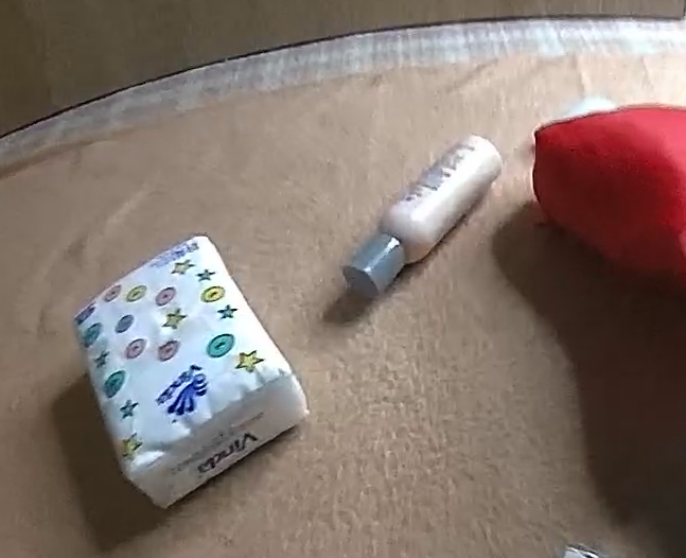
1. What is the distance between the camera and the surface at (73, 362)? Use centimetres.
It's about 23.8 cm away.
2. distance camera the surface at (557, 28)
Use centimetres.
It's about 33.5 cm away.
3. Find the distance between the surface at (576, 396) and the camera. Use centimetres.
Estimated at 17.8 cm.
4. What depth would a depth sensor at the camera report for the surface at (648, 350)? Use centimetres.
Approximately 18.3 cm.
5. Let me know the depth of the surface at (10, 476). Use centimetres.
The camera is 21.1 cm from the surface at (10, 476).
